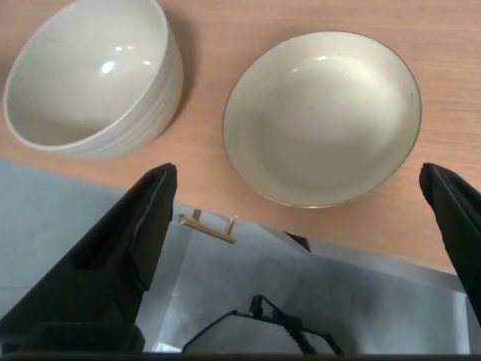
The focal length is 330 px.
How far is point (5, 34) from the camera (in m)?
0.464
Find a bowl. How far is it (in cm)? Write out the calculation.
Location: (321, 125)
Opposite edges: (223, 119), (420, 119)
Size in pixels = 420 - 223 = 197 px
Physical size ≈ 15.8 cm
Depth = focal length × physical size / size in pixels = 330 × 15.8 / 197 = 26.5 cm
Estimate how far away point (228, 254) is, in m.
1.075
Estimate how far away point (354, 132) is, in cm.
27.0
